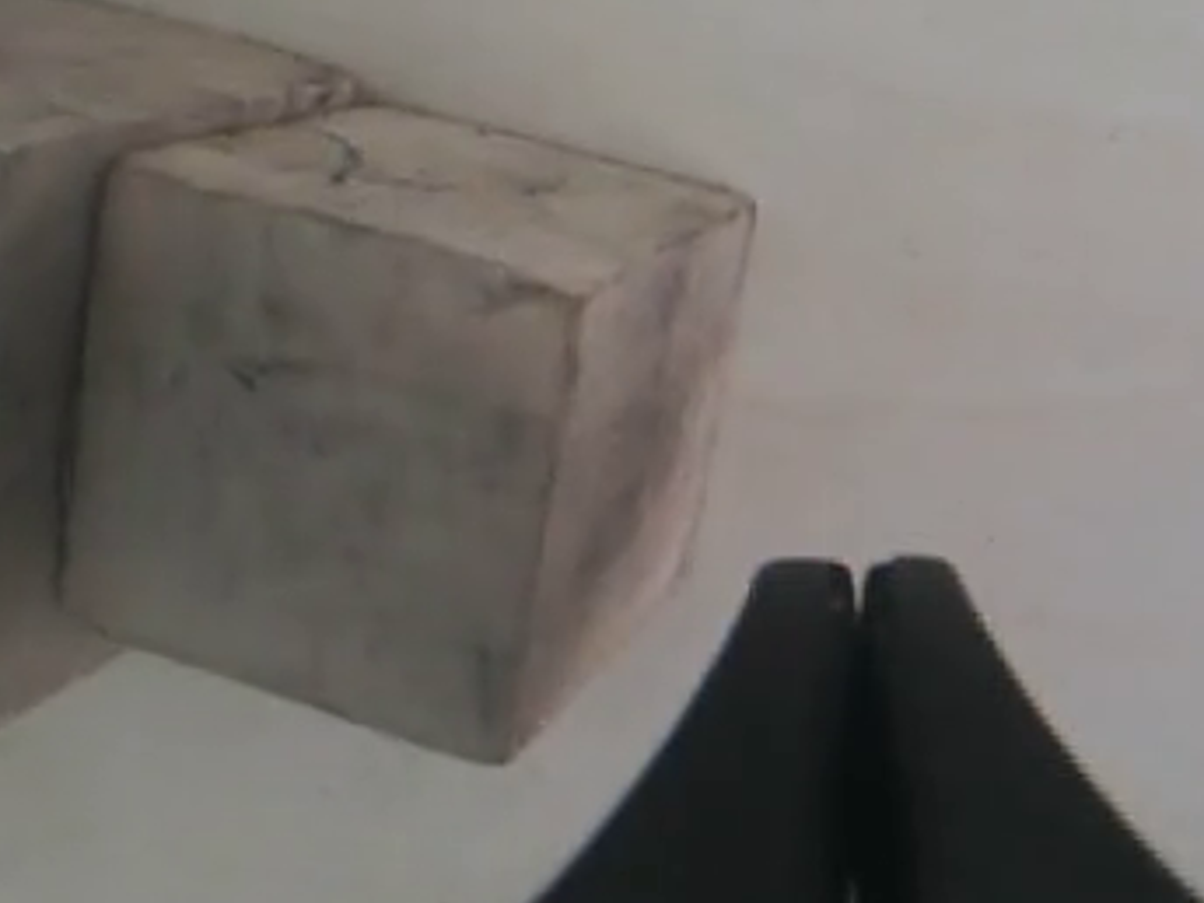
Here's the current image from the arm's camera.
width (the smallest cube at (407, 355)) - 5 centimetres.
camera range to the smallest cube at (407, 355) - 13 centimetres.
